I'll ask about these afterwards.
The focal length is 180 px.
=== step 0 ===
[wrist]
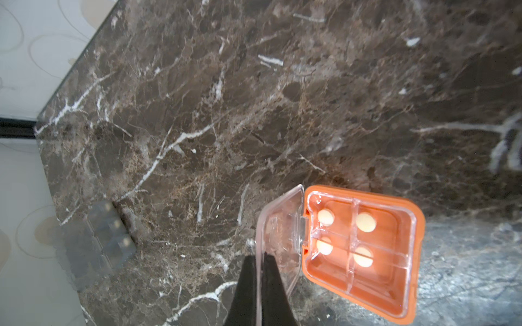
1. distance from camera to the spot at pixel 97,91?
27.4 centimetres
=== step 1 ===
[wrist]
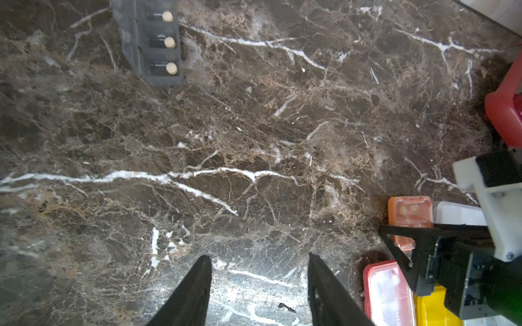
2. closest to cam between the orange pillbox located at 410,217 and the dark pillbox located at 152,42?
the dark pillbox
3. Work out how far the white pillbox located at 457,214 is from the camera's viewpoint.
27.2 centimetres
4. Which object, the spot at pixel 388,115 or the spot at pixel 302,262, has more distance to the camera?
the spot at pixel 388,115
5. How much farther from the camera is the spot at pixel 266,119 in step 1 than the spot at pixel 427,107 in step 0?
11.1 centimetres
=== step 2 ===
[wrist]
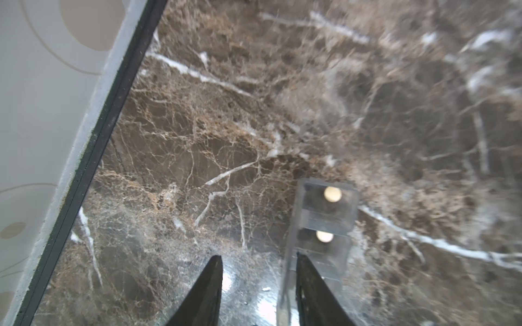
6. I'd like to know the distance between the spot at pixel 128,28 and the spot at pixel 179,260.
22.8 centimetres
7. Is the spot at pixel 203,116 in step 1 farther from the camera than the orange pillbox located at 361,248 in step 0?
yes
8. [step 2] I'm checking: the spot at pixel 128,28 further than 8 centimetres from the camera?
yes
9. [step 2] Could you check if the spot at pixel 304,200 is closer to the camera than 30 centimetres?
yes
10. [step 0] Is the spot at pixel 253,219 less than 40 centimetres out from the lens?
yes
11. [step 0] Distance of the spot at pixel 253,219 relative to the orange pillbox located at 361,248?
9.5 centimetres
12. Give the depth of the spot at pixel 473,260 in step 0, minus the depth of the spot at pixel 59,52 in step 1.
-7.1 centimetres
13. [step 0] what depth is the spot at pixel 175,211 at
22.3 centimetres
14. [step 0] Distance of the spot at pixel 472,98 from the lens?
11.6 centimetres
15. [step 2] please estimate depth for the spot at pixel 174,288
15.7 centimetres
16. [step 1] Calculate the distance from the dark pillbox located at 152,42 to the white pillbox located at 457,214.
47.0 centimetres
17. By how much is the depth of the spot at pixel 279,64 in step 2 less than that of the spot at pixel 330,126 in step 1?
11.5 centimetres
